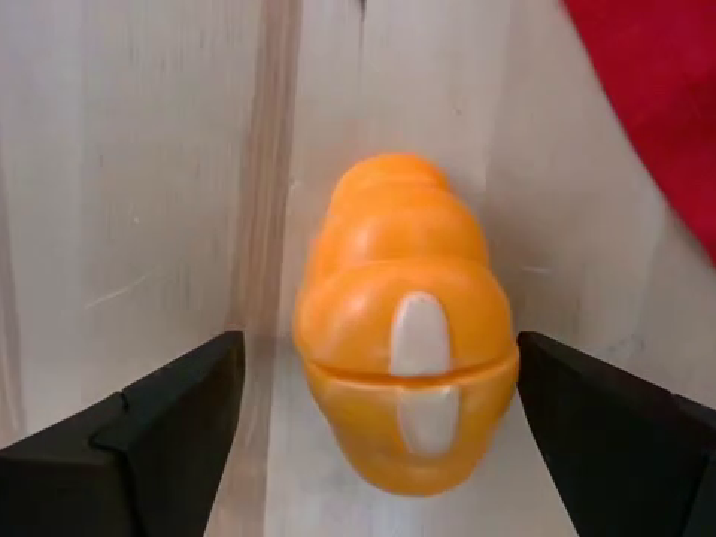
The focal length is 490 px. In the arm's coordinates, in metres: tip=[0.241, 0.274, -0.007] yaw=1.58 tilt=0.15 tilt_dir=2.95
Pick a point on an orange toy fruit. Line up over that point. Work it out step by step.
Orange toy fruit: pixel (404, 337)
Going straight down, the gripper lands at: (390, 357)
Error right in the picture: about -0.001 m
Error up in the picture: about 0.015 m
Picture right, in the arm's axes = (cos(yaw), sin(yaw)) = (cos(1.58), sin(1.58)) = (-0.009, 1.000)
Picture up, in the arm's axes = (-sin(yaw), cos(yaw)) = (-1.000, -0.009)
Move = error right * picture right + error up * picture up = -0.001 * (-0.009, 1.000) + 0.015 * (-1.000, -0.009) = (-0.015, -0.001) m
Target = tip + move = (0.241, 0.274) + (-0.015, -0.001) = (0.226, 0.273) m
Distance to move = sqrt((-0.015)^2 + (-0.001)^2) = 0.015 m
Lined up already (within 0.02 m)? 0.015 < 0.02, so yes
